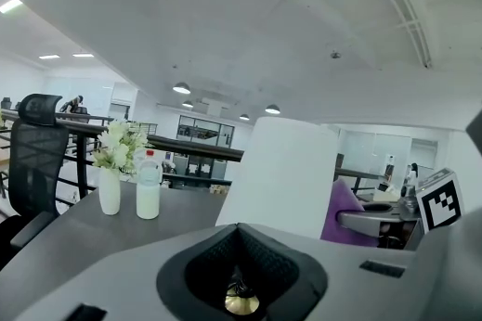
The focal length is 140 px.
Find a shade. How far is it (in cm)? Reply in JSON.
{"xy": [282, 172], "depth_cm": 14.5}
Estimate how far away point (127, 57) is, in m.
2.305
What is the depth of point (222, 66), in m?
3.776
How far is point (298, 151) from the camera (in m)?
0.143
